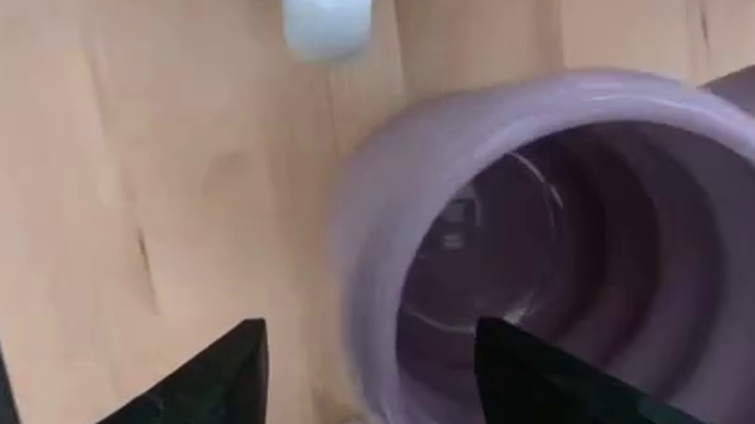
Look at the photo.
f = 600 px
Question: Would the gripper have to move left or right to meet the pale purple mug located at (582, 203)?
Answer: Should be right.

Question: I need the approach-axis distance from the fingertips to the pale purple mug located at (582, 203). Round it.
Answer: 8 centimeters from the fingertips.

